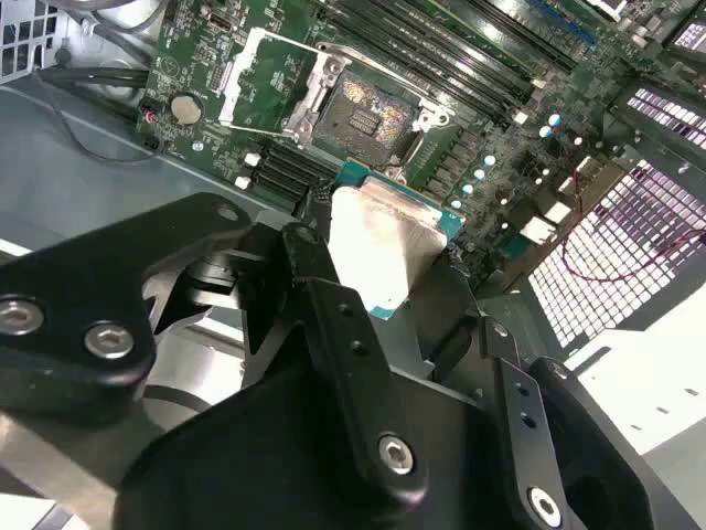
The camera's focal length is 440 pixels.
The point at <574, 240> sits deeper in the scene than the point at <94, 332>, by 24.7 cm.
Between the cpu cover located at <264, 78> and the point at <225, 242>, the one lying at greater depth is the cpu cover located at <264, 78>.
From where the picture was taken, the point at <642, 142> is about 28.0 cm away.
